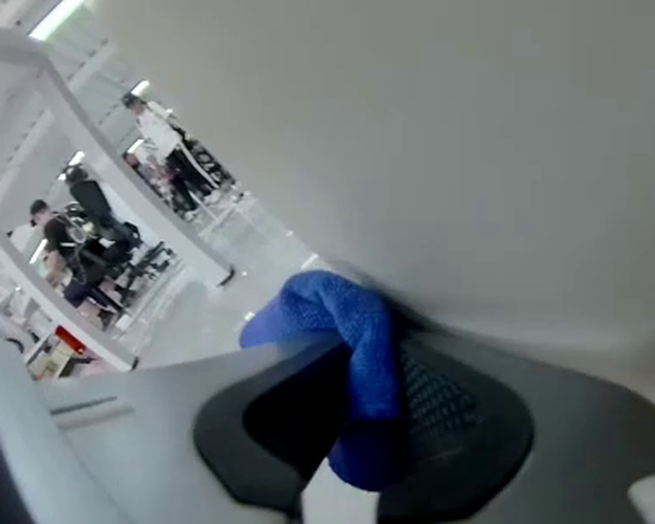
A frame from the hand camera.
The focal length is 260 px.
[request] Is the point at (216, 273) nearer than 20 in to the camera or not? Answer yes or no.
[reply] No
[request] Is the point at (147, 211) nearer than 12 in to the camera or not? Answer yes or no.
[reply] No
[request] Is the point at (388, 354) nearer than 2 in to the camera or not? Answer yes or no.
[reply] No
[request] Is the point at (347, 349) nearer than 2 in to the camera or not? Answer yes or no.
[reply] No
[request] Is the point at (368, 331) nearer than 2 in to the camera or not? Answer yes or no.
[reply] No
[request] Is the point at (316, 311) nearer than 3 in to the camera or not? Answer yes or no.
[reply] No
